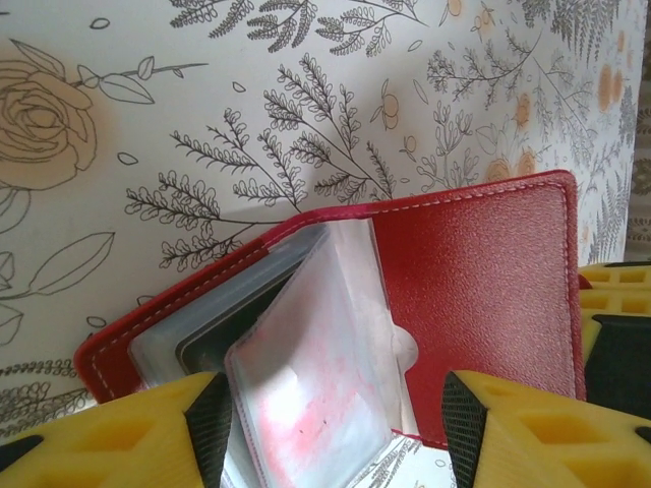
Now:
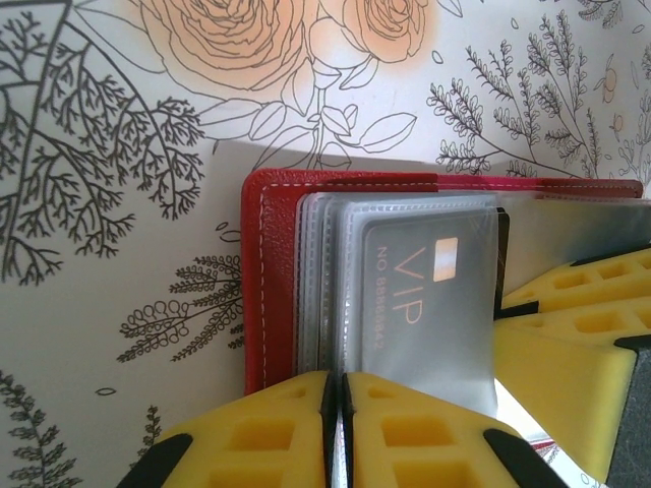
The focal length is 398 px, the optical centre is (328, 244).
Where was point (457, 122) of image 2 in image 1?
[179, 217]
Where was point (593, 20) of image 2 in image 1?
[352, 52]
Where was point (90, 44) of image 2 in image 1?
out of view
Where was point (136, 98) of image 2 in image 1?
out of view
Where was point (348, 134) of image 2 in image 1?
[7, 287]
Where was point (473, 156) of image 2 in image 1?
[214, 242]
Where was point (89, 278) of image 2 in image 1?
out of view
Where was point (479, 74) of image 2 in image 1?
[200, 156]
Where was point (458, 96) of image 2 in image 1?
[173, 189]
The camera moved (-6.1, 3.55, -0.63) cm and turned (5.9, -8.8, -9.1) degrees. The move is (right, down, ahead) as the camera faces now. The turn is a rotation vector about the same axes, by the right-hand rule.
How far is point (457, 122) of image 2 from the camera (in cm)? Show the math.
In image 1: (179, 217)
Lens distortion: small
With the camera's turn undone = (179, 217) rotated by (-5.9, 8.8, 9.1) degrees = (248, 241)
Parallax in x = 248 - 457 = -209 px
Pixels from centre = 248 - 328 = -80 px
Depth = (focal length * move right - pixels from centre * move ahead) / parallax = (398 * (-6.1) - (-80) * (-0.63)) / (-209) = (-2427.8 - 50.4) / (-209) = -2478.2 / (-209) = 11.9 cm
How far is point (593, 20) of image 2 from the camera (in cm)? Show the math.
In image 1: (352, 52)
Lens distortion: small
With the camera's turn undone = (352, 52) rotated by (-5.9, 8.8, 9.1) degrees = (439, 107)
Parallax in x = 439 - 593 = -154 px
Pixels from centre = 439 - 328 = 111 px
Depth = (focal length * move right - pixels from centre * move ahead) / parallax = (398 * (-6.1) - 111 * (-0.63)) / (-154) = (-2427.8 - (-69.93)) / (-154) = -2357.87 / (-154) = 15.3 cm
